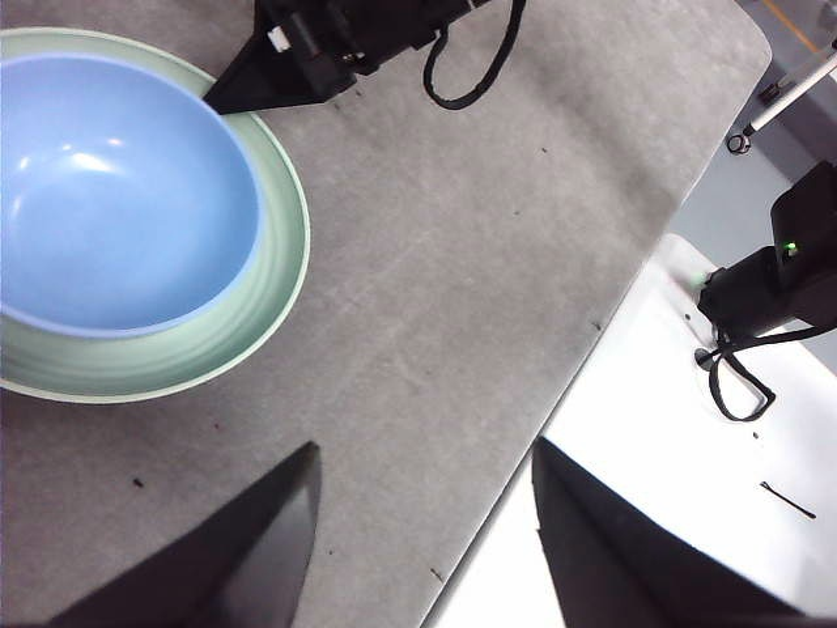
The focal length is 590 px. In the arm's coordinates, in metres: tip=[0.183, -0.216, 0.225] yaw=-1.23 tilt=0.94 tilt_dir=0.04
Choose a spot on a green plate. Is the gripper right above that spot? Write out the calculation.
Green plate: pixel (45, 365)
Spot straight below the gripper: (275, 575)
Gap right in the picture ≈ -0.112 m
Gap up in the picture ≈ 0.074 m
Picture right, in the arm's axes = (cos(yaw), sin(yaw)) = (cos(-1.23), sin(-1.23)) = (0.334, -0.942)
Picture up, in the arm's axes = (-sin(yaw), cos(yaw)) = (0.942, 0.334)
Move = gap right * picture right + gap up * picture up = -0.112 * (0.334, -0.942) + 0.074 * (0.942, 0.334) = (0.032, 0.130) m
Goal = tip + move = (0.183, -0.216) + (0.032, 0.130) = (0.215, -0.086) m
Distance to move = sqrt(0.032^2 + 0.130^2) = 0.134 m
Lined up (within 0.02 m)? 0.134 >= 0.02, so no
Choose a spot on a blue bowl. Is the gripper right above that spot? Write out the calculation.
Blue bowl: pixel (132, 208)
Spot straight below the gripper: (275, 575)
Gap right in the picture ≈ -0.098 m
Gap up in the picture ≈ 0.165 m
Picture right, in the arm's axes = (cos(yaw), sin(yaw)) = (cos(-1.23), sin(-1.23)) = (0.334, -0.942)
Picture up, in the arm's axes = (-sin(yaw), cos(yaw)) = (0.942, 0.334)
Move = gap right * picture right + gap up * picture up = -0.098 * (0.334, -0.942) + 0.165 * (0.942, 0.334) = (0.123, 0.147) m
Goal = tip + move = (0.183, -0.216) + (0.123, 0.147) = (0.306, -0.069) m
Distance to move = sqrt(0.123^2 + 0.147^2) = 0.192 m
Lined up (within 0.02 m)? 0.192 >= 0.02, so no
